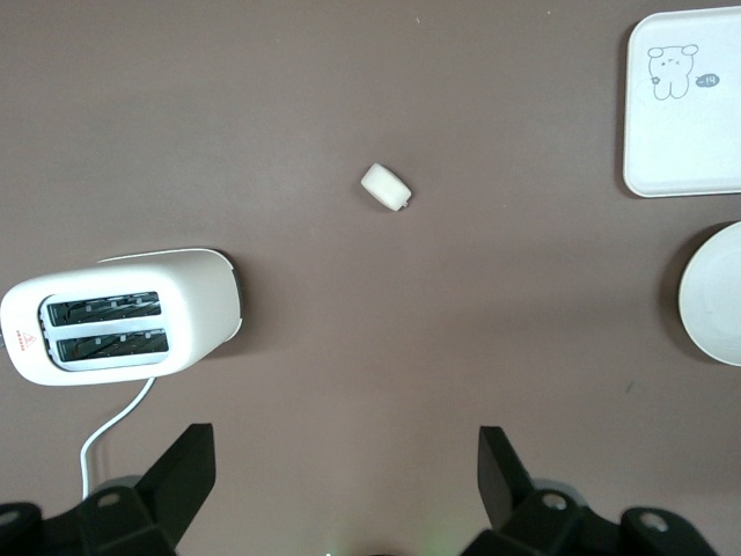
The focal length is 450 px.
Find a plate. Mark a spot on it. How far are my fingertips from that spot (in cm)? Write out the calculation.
Where the fingertips would meet: at (345, 452), depth: about 16.4 cm
Plate: at (711, 278), depth: about 59.3 cm
Ahead = object depth - fingertip depth = 59.3 - 16.4 = 42.9 cm
Right of the fingertips: about 46.0 cm
Down from the fingertips: about -6.8 cm
Distance = sqrt(ahead^2 + right^2 + down^2) = sqrt(42.9^2 + 46.0^2 + (-6.8)^2) = 63.3 cm
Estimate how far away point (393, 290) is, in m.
0.622
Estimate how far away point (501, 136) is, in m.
0.585
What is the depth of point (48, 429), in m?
0.678
